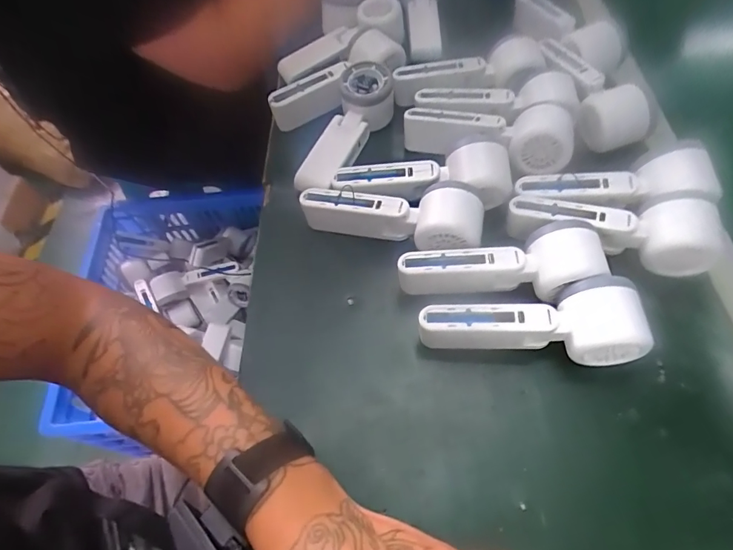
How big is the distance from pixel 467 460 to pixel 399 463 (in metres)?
0.050

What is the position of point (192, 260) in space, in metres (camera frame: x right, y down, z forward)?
(-0.316, -0.026, 0.800)

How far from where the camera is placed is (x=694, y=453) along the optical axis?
315 mm

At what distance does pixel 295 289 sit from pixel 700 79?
1206mm

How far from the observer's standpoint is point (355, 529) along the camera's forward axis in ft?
0.802

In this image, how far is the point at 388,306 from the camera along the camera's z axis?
39.3cm

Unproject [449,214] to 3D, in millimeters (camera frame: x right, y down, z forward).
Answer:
(73, -53, 386)

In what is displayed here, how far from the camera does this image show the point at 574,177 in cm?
38.8

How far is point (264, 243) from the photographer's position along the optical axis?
0.409 metres

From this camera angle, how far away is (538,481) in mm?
315

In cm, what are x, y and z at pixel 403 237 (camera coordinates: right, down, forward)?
(3.4, -3.4, 40.7)

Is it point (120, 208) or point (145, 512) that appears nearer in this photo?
point (145, 512)

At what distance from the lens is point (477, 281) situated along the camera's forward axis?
37.0cm

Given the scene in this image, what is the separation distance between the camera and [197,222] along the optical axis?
0.919m

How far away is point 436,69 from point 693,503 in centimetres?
43.5

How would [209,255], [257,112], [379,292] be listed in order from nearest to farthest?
[379,292]
[257,112]
[209,255]

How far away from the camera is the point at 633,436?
12.84 inches

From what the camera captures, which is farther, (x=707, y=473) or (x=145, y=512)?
(x=145, y=512)

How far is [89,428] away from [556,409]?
0.672 metres

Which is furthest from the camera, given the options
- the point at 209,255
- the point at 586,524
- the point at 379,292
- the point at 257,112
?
the point at 209,255

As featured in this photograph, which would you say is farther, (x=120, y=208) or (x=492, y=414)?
(x=120, y=208)

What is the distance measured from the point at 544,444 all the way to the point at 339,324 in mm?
187

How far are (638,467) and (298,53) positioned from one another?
49.8cm
